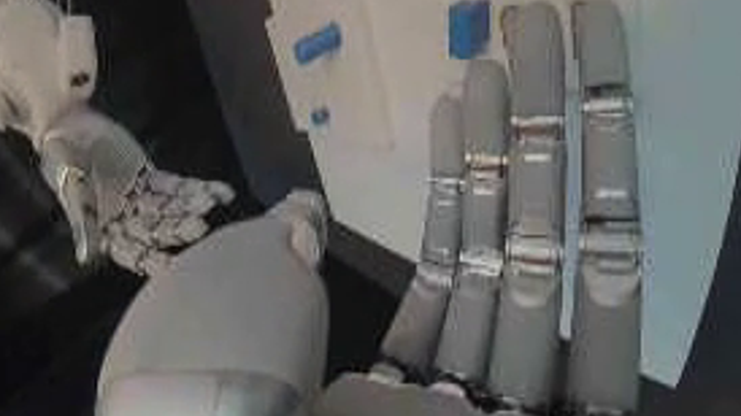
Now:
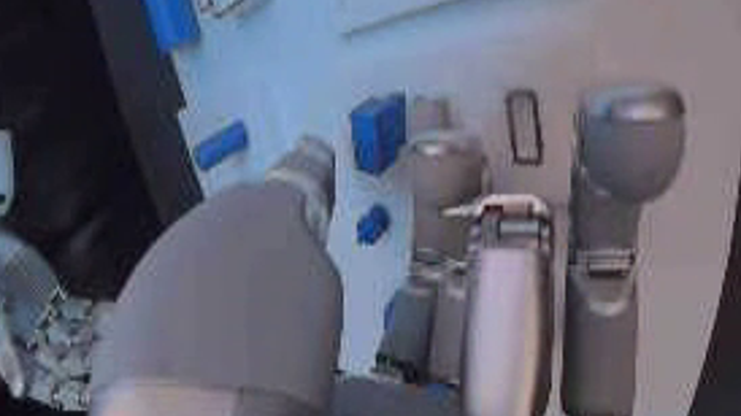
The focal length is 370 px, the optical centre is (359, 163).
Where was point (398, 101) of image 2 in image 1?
[484, 4]
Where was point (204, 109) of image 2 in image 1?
[297, 14]
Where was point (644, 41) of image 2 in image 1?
out of view
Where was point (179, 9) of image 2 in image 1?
out of view
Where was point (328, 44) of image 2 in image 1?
out of view
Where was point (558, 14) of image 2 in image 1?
out of view
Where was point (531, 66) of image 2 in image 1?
out of view
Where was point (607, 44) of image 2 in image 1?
out of view
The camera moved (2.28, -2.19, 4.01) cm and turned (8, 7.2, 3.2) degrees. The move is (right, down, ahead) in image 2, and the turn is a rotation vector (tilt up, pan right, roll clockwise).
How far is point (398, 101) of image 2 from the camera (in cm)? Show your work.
Same point in image 1: (484, 4)
Lens distortion: too large to triangulate
Depth ≈ 15.4 cm
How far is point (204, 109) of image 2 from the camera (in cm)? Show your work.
Same point in image 1: (297, 14)
Lens distortion: too large to triangulate
Depth ≈ 29.0 cm
